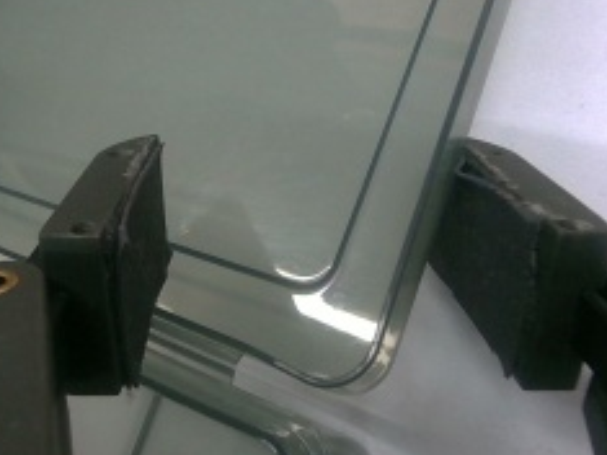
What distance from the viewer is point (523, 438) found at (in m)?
0.10

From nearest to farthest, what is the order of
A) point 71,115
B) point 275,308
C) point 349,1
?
point 275,308 < point 349,1 < point 71,115

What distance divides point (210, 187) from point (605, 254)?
0.07 metres

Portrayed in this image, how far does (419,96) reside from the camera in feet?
0.35

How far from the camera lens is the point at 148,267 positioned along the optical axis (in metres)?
0.09

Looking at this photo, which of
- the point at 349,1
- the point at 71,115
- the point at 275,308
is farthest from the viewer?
the point at 71,115

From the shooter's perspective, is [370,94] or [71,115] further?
[71,115]

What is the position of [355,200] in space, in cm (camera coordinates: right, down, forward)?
(0.9, -0.5, 10.2)

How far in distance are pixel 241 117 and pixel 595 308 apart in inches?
3.15

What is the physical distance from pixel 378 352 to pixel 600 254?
40 millimetres

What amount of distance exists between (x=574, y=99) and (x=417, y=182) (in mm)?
39

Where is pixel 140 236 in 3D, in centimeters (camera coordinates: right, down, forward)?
(-2.4, 0.1, 8.1)

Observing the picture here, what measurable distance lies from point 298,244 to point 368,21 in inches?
2.07

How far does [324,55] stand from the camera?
0.12 m

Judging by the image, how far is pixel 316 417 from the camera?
0.327ft

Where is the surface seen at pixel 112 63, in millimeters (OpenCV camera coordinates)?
(-56, -48, 156)

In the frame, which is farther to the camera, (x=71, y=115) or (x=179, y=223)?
(x=71, y=115)

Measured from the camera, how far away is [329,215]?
0.10m

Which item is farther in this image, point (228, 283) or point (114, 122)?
point (114, 122)

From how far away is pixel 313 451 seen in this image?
0.320ft

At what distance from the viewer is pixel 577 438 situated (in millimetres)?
96

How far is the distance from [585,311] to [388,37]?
68 millimetres

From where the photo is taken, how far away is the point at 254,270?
0.344 ft
